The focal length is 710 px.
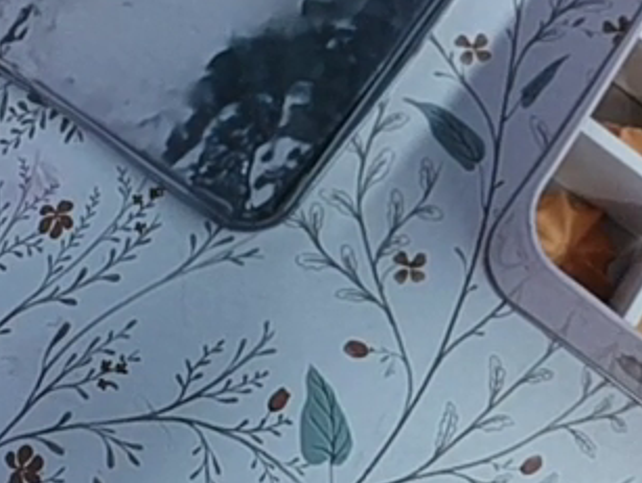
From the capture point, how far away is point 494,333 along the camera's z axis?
235 millimetres

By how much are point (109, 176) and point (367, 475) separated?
0.138 meters

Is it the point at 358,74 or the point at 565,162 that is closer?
the point at 565,162

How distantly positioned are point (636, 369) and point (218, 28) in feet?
0.623

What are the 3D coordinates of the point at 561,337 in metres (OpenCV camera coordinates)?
(0.081, 0.033, 0.231)

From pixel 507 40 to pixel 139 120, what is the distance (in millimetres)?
141

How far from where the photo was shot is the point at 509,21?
0.259 m

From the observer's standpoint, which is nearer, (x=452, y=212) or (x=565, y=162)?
(x=565, y=162)

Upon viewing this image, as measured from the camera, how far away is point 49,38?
10.28 inches

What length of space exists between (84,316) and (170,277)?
34 mm

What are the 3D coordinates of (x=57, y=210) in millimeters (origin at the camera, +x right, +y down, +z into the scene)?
(-96, -11, 249)

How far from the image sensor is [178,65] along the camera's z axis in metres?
0.256

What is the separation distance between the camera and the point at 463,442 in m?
0.228

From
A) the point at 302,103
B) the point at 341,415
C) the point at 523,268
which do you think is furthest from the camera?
the point at 302,103

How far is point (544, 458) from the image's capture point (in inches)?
8.90

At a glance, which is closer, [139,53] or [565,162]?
[565,162]

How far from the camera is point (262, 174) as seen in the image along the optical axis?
0.247m

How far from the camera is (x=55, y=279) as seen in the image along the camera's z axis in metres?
0.244

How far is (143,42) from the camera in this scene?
0.259 metres

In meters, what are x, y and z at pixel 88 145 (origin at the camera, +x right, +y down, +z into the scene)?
(-0.086, -0.035, 0.253)

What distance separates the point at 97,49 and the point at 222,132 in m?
0.063

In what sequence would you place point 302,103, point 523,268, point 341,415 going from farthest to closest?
point 302,103 > point 341,415 > point 523,268

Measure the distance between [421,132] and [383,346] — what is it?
0.077 m
